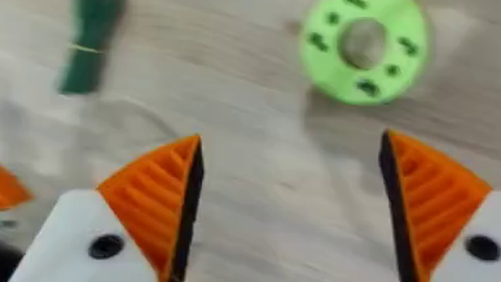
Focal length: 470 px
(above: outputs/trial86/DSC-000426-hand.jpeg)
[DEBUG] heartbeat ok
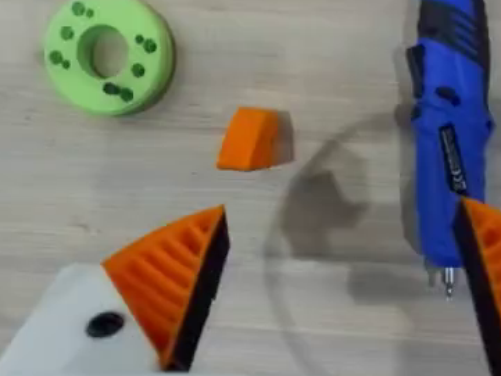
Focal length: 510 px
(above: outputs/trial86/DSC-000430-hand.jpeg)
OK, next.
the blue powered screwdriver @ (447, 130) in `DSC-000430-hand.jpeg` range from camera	31.0 cm
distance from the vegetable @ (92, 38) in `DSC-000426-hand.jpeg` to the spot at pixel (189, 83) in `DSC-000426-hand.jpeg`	9.1 cm
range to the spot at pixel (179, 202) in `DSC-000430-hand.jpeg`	39.5 cm
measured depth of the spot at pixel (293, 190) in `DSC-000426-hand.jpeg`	39.2 cm
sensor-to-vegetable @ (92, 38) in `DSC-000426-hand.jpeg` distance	40.8 cm
